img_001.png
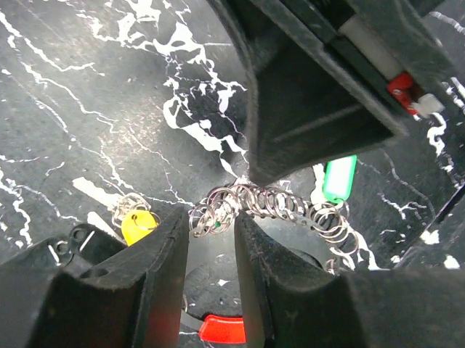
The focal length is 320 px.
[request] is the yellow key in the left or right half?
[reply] left
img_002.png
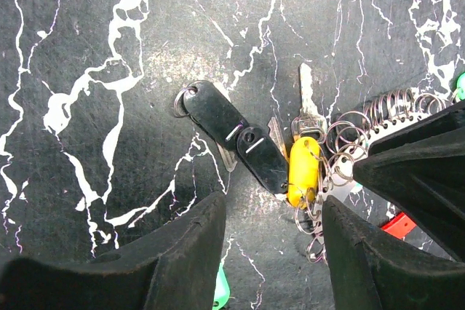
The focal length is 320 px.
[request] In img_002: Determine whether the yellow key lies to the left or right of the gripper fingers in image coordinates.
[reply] right
